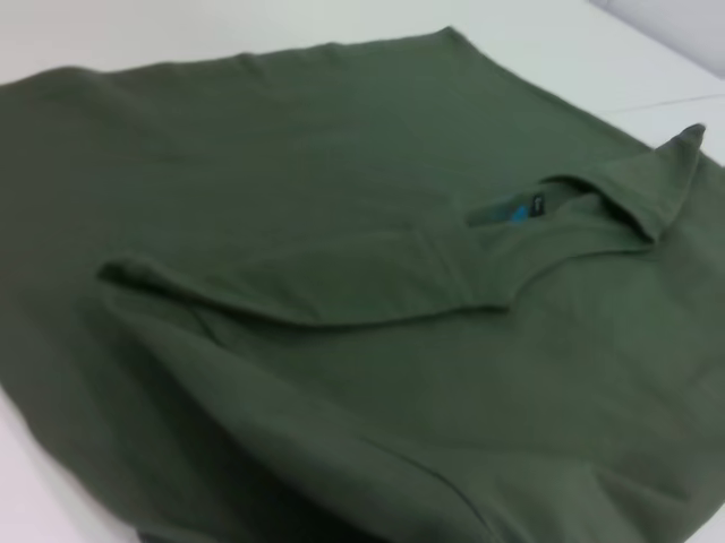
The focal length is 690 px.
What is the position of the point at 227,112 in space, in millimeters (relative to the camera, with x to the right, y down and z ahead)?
(-82, -105, 447)

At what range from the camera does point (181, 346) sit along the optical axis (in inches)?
10.94

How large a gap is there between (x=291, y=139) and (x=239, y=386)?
0.711 feet

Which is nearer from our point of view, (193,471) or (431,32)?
(193,471)

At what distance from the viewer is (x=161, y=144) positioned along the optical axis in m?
0.399

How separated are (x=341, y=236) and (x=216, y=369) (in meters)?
0.126

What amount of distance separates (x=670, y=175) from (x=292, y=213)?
309mm

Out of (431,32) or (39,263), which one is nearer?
(39,263)

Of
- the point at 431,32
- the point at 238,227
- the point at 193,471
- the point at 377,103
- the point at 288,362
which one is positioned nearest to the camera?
the point at 193,471

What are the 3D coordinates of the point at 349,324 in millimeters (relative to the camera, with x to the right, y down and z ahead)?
(-2, 23, 319)

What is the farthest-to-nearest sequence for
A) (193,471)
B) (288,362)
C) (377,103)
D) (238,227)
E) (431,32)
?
(431,32)
(377,103)
(238,227)
(288,362)
(193,471)

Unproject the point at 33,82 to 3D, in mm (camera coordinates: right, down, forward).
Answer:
(-191, -115, 414)

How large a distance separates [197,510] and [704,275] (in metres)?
0.345

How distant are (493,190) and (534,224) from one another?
41mm

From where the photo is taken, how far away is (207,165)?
0.394 m

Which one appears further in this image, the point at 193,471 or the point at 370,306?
the point at 370,306

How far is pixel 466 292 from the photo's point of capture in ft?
1.181

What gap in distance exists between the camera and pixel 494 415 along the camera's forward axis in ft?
0.982

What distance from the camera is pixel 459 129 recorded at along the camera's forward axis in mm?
517

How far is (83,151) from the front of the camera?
14.74 inches

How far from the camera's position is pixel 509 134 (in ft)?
1.743

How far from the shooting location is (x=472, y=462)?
27.2cm

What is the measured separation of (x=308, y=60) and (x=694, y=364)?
1.157 ft
